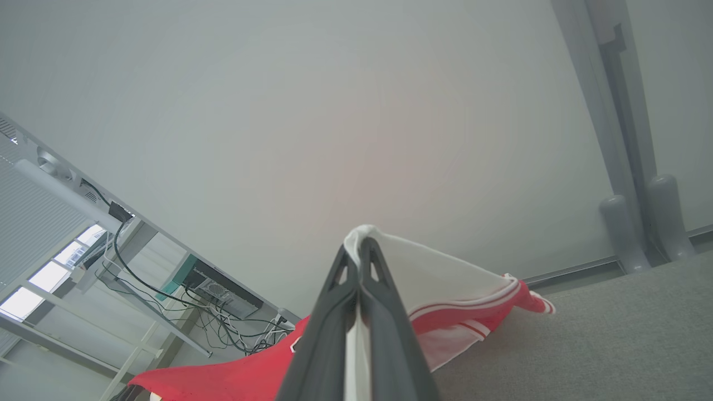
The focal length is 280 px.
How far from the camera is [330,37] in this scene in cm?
39.7

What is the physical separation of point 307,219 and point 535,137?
0.456 meters

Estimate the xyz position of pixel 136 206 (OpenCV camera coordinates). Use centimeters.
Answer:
(-57.4, 1.8, 71.0)

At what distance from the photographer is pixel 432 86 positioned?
0.408 metres

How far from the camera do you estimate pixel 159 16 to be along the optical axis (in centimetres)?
42.3

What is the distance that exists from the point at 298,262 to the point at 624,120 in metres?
0.690

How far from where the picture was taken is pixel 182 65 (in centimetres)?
46.4

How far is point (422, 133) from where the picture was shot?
45.4 cm

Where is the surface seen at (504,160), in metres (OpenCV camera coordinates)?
(0.242, -0.066, 0.452)

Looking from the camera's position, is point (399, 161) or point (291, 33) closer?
point (291, 33)

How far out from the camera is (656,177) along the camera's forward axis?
0.418 m

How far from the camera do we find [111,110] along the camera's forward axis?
1.796 ft

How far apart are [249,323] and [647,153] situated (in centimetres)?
165.3

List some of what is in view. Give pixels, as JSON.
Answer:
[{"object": "white sleeve", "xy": [439, 279]}]

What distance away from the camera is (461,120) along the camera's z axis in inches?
16.90

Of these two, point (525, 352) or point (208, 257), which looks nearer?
point (525, 352)

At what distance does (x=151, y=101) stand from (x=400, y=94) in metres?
0.468

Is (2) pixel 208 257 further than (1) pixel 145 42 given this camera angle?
Yes
